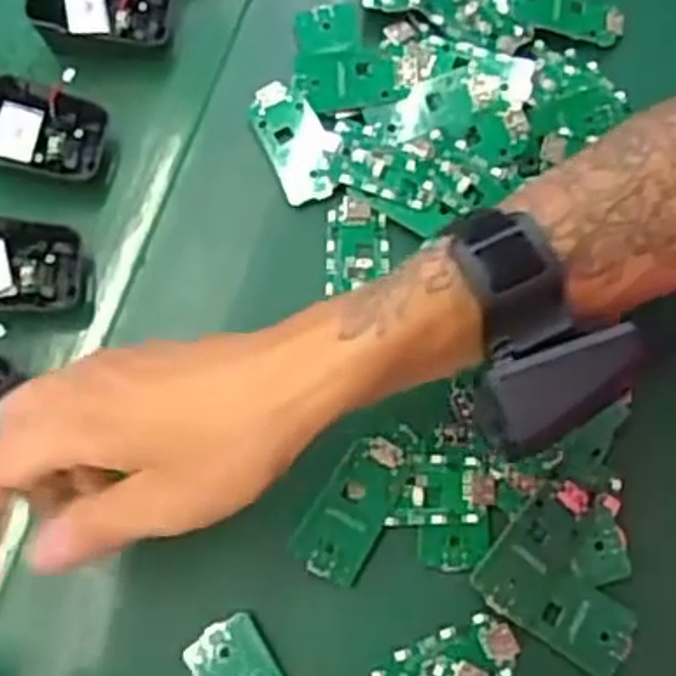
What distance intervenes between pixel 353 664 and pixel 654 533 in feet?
0.616

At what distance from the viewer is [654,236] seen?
0.370m

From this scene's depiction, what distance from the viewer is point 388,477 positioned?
1.437 ft

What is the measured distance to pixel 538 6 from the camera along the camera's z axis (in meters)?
0.494

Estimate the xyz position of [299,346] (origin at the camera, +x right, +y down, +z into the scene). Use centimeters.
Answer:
(-1.4, 0.3, 35.0)

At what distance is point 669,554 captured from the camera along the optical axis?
1.699 ft

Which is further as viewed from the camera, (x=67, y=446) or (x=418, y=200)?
(x=418, y=200)

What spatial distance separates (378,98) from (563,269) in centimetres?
16.0

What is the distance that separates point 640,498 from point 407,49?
10.47 inches

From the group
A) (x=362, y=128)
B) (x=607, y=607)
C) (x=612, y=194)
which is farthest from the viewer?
(x=362, y=128)

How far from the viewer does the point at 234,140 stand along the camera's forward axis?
479 millimetres

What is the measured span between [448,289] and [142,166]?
0.206m

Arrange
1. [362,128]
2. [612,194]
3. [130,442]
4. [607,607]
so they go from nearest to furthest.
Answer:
[130,442]
[612,194]
[607,607]
[362,128]

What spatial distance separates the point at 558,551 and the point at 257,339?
17.1cm

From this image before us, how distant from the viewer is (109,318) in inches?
18.83

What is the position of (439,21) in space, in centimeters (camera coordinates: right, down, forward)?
(5.2, -16.2, 48.3)

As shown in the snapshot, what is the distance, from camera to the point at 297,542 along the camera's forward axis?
16.93 inches

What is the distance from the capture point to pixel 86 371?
352 mm

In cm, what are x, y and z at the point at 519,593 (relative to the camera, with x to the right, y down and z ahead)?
(7.9, 11.0, 42.5)

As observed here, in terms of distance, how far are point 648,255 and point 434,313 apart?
0.306 ft

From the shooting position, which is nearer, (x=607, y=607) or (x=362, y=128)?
(x=607, y=607)

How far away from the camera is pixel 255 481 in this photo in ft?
1.125

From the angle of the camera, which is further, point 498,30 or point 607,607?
point 498,30
